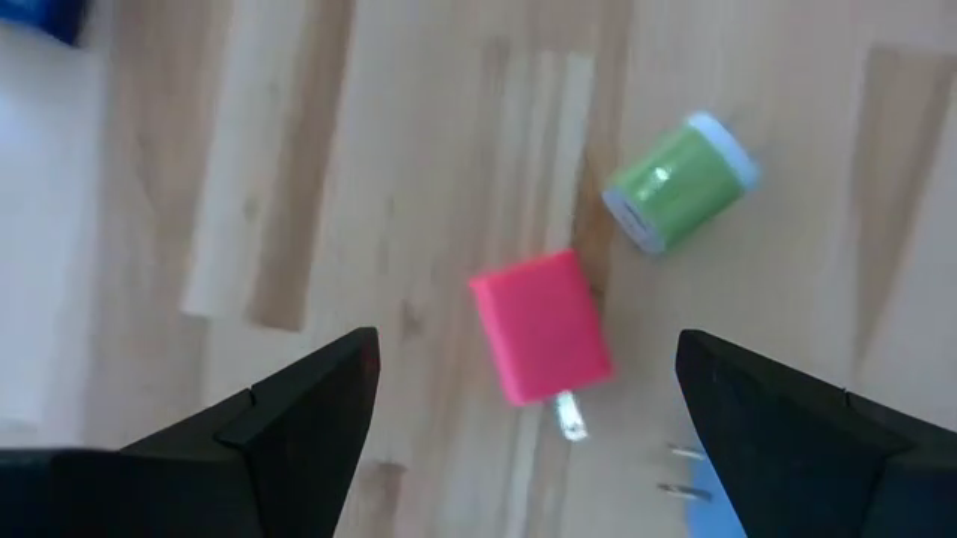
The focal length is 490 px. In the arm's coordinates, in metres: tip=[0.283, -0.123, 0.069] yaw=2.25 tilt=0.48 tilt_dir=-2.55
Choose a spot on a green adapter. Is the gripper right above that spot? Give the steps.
Green adapter: at (676, 183)
Where the gripper would land: (514, 353)
Offset right in the image: about 0.047 m
Offset up in the image: about 0.049 m
Image right, in the arm's axes = (cos(yaw), sin(yaw)) = (cos(2.25), sin(2.25)) = (-0.628, 0.778)
Image up, in the arm's axes = (-sin(yaw), cos(yaw)) = (-0.778, -0.628)
Move = offset right * image right + offset up * image up = 0.047 * (-0.628, 0.778) + 0.049 * (-0.778, -0.628) = (-0.068, 0.006) m
Target = tip + move = (0.283, -0.123) + (-0.068, 0.006) = (0.215, -0.117) m
Length of the move = sqrt((-0.068)^2 + 0.006^2) = 0.068 m
Lined up (within 0.02 m)? 0.068 >= 0.02, so no
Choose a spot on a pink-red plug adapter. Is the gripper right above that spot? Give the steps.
Pink-red plug adapter: at (540, 325)
Where the gripper would land: (514, 353)
Offset right in the image: about 0.007 m
Offset up in the image: about 0.009 m
Image right, in the arm's axes = (cos(yaw), sin(yaw)) = (cos(2.25), sin(2.25)) = (-0.628, 0.778)
Image up, in the arm's axes = (-sin(yaw), cos(yaw)) = (-0.778, -0.628)
Move = offset right * image right + offset up * image up = 0.007 * (-0.628, 0.778) + 0.009 * (-0.778, -0.628) = (-0.011, 0.000) m
Target = tip + move = (0.283, -0.123) + (-0.011, 0.000) = (0.272, -0.123) m
Length of the move = sqrt((-0.011)^2 + 0.000^2) = 0.011 m
Lined up (within 0.02 m)? 0.011 < 0.02, so yes
